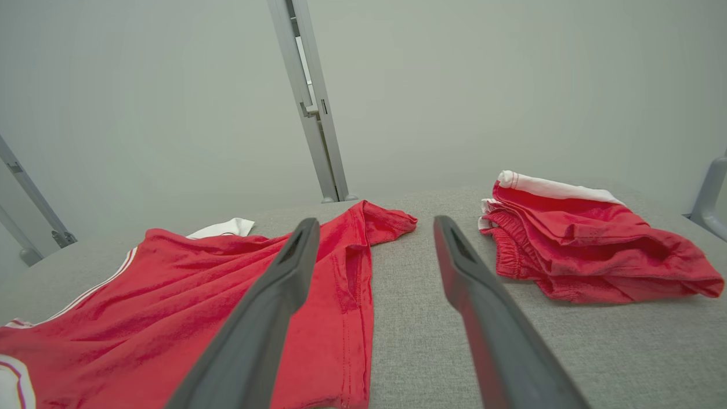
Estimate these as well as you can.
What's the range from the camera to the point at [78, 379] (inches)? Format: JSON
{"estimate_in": 9.4}

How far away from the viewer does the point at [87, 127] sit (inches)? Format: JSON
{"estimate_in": 31.3}

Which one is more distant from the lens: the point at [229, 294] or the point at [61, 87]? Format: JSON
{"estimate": "point at [61, 87]"}

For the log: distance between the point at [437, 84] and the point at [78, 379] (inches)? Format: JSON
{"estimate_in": 29.1}

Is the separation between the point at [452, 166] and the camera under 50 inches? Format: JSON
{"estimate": true}

